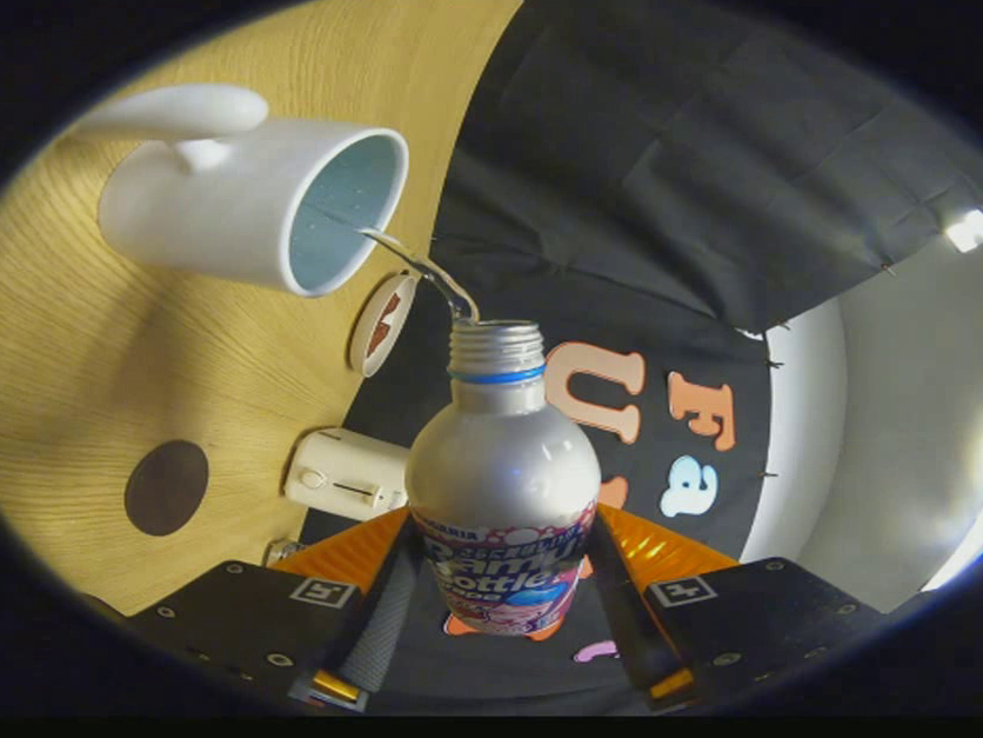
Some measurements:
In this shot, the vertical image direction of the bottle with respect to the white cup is down.
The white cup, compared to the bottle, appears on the left side in the image.
